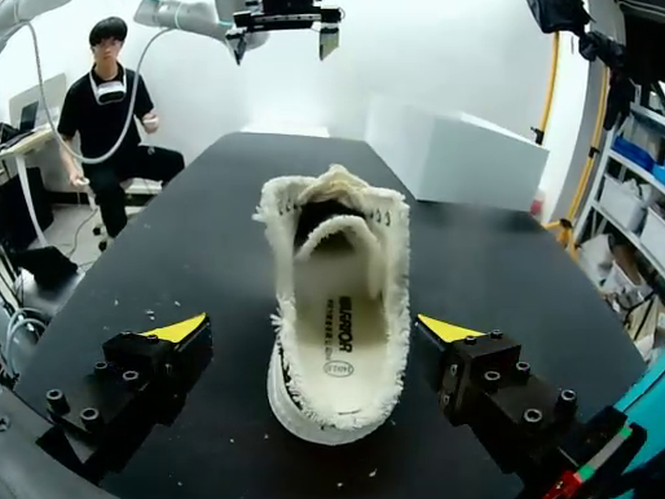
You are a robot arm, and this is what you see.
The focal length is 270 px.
Please give distance of the spot at pixel (x=456, y=141) from the shoe at pixel (x=337, y=307). No need to be exact. Answer: About 33 cm.
What's the as-the-crow-flies distance from the insole at pixel (x=339, y=353) to the spot at pixel (x=142, y=203)? No need to be exact. Answer: About 201 cm.
Is the spot at pixel (x=456, y=141) farther from the camera than the shoe at pixel (x=337, y=307), or is it the other way around? Answer: The spot at pixel (x=456, y=141).
